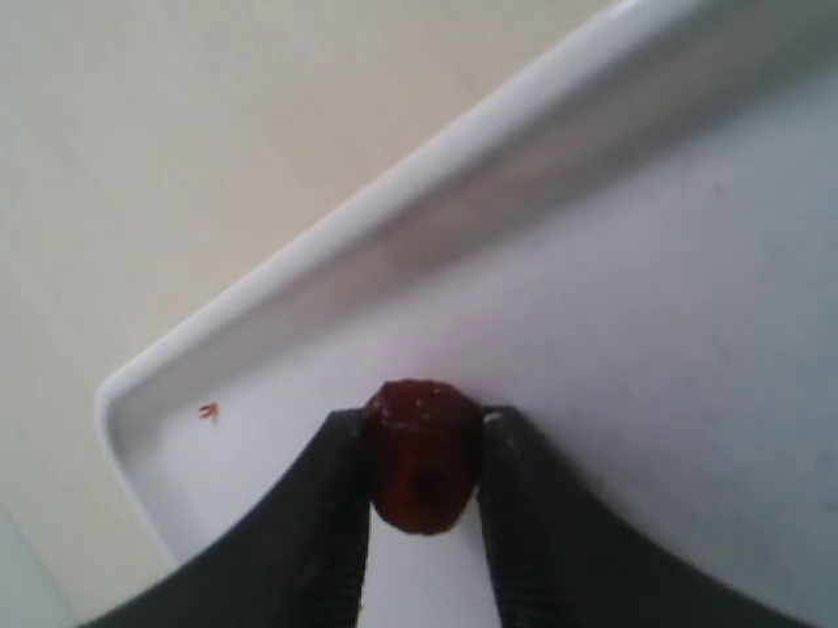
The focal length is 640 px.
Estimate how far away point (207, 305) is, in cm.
15.3
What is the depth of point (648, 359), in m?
0.101
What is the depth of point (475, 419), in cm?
11.7
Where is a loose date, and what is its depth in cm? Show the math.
Location: (420, 455)
Edge pixels: (423, 380), (423, 535)
Size in the image = 535 - 380 = 155 px
Actual size: about 2.7 cm
Depth = focal length * actual size / size in the image = 640 * 2.7 / 155 = 11.1 cm
